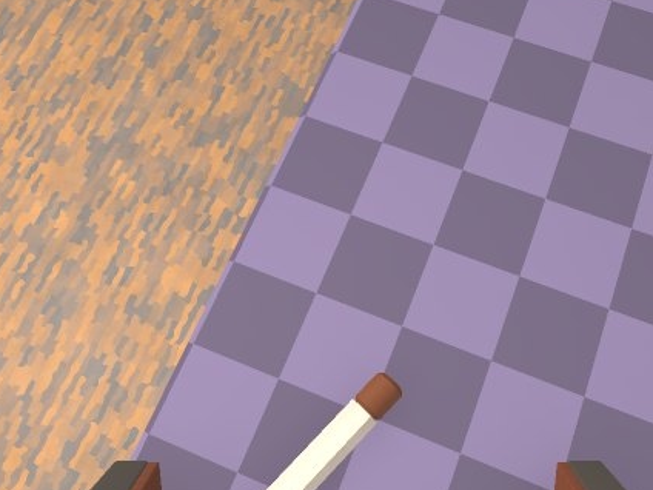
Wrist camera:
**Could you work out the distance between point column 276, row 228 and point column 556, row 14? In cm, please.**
10.5 cm.

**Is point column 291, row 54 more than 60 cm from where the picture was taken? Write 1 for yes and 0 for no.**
1

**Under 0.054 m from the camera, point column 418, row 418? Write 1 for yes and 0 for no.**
0

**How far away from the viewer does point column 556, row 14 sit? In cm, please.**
16.8 cm.

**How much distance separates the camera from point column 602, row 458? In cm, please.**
12.4 cm.

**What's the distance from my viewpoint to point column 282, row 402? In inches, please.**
5.3 in.

